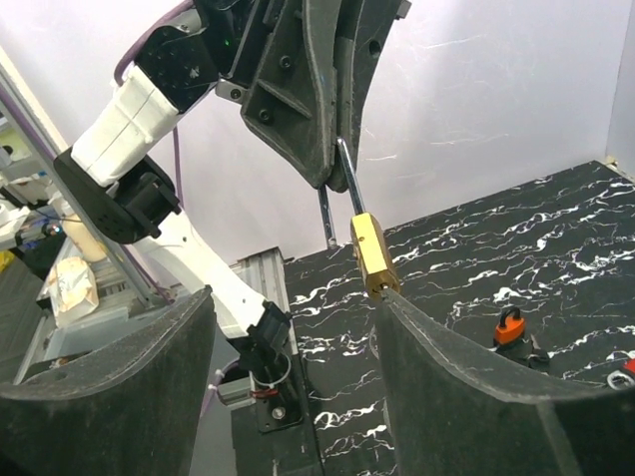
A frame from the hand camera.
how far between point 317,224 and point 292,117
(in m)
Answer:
That's roughly 0.706 meters.
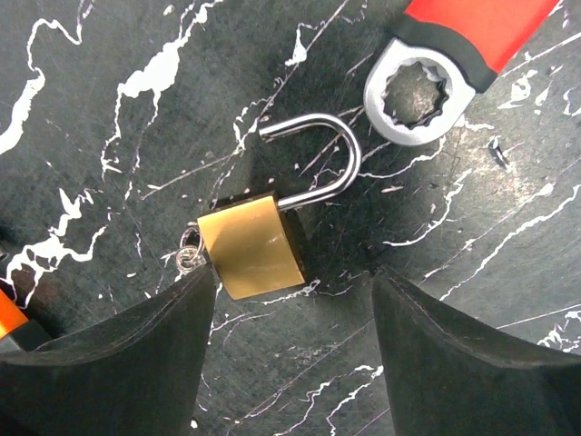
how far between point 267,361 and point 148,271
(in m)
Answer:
That's roughly 0.067 meters.
